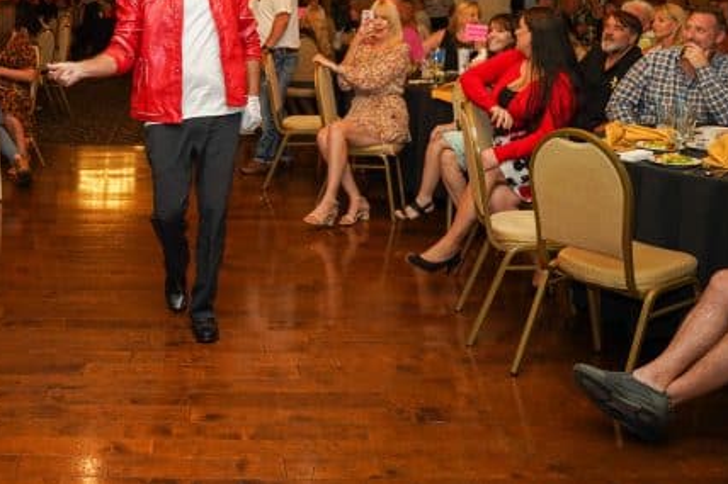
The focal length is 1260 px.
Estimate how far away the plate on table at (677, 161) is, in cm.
428.1
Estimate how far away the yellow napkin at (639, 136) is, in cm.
469.9
